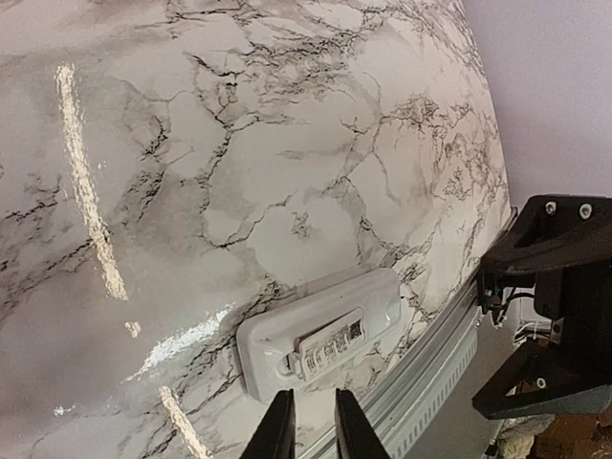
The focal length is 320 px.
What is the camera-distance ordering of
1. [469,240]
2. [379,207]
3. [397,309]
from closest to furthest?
[397,309] → [379,207] → [469,240]

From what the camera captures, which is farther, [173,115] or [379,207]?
[379,207]

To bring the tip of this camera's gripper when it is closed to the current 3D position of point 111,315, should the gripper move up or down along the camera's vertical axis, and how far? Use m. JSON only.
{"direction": "up", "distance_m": 0.020}

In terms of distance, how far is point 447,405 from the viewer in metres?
0.35

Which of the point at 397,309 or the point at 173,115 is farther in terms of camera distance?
the point at 397,309

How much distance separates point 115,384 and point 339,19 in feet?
0.93

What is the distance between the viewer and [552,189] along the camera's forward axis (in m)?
0.52

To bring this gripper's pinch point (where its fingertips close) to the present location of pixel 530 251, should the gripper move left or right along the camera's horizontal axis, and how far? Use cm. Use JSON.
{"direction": "right", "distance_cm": 8.2}

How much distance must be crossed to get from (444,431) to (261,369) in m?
0.35

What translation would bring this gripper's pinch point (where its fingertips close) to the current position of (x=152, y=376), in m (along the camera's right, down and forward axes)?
(-0.075, 0.011, 0.034)

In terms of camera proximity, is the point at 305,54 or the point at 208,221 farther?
the point at 305,54

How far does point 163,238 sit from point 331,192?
11.2cm

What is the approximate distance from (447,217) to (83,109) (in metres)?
0.34

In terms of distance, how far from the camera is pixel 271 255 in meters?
0.17

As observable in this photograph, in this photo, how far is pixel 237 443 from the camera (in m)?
0.15

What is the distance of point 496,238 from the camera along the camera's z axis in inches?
18.80

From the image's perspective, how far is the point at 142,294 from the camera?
0.415 ft

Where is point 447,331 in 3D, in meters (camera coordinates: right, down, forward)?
(0.153, 0.108, 0.334)

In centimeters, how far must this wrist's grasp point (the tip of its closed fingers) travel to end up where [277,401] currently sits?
1.6

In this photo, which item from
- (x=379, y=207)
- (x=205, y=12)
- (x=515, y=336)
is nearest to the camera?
(x=205, y=12)

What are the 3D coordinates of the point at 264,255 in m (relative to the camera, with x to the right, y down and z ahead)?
(-0.026, 0.010, 0.172)

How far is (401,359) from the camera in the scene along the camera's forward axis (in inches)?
10.50

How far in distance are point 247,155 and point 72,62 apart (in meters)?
0.10

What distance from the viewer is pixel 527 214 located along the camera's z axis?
13.2cm

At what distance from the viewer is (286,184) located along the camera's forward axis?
18.3 cm

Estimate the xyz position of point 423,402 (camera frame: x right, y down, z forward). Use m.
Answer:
(0.118, 0.176, 0.300)

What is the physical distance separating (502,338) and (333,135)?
21.51 inches
